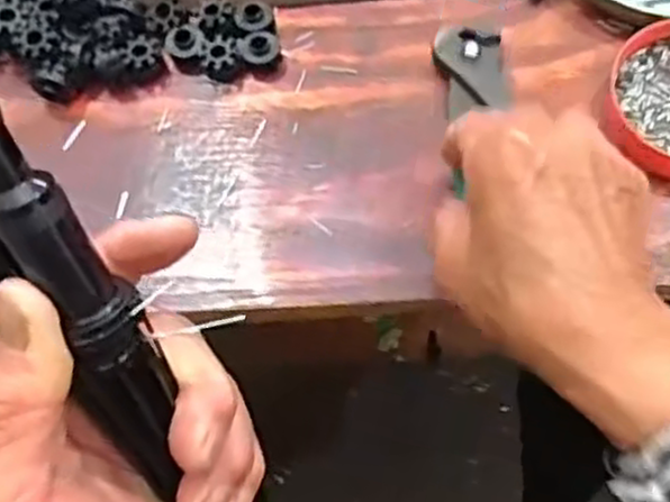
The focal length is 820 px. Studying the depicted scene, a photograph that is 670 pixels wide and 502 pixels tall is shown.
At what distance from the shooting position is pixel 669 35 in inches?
15.51

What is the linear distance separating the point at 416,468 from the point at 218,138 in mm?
852

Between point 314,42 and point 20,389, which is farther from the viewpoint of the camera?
point 314,42

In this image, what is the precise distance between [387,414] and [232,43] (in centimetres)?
81.9

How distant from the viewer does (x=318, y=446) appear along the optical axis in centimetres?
113.0

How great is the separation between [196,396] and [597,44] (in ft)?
0.910

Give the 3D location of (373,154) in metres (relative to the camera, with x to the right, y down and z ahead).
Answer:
(0.020, -0.044, 0.389)

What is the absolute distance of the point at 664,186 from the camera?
0.367 m

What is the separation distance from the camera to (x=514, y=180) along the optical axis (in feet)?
0.901

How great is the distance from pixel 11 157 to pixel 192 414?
0.286 feet

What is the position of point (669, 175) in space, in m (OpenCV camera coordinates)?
(0.156, -0.035, 0.368)

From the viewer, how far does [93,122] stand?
1.351 ft

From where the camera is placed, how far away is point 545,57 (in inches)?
15.95

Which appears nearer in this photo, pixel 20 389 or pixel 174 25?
pixel 20 389

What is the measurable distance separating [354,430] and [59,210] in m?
0.974

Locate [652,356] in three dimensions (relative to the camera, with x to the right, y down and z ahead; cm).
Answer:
(10.8, 3.6, 26.5)

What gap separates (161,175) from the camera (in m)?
0.392

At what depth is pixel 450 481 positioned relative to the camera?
114.6 cm

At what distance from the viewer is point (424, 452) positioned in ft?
3.790

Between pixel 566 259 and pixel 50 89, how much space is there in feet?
0.851

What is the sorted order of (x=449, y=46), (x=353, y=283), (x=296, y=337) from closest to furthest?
(x=353, y=283), (x=449, y=46), (x=296, y=337)

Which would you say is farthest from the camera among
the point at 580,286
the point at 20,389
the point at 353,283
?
the point at 353,283
